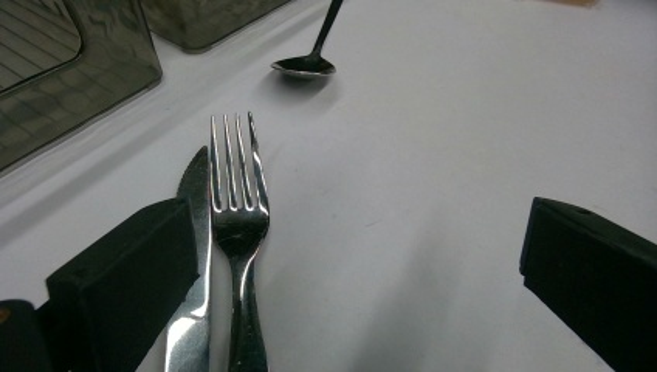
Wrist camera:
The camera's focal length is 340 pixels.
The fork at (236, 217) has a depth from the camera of 137 mm.
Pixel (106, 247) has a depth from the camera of 61 mm.
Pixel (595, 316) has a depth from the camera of 69 mm.
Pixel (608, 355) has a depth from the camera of 67 mm.
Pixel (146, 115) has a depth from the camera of 171 mm.
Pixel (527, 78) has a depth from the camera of 229 mm.
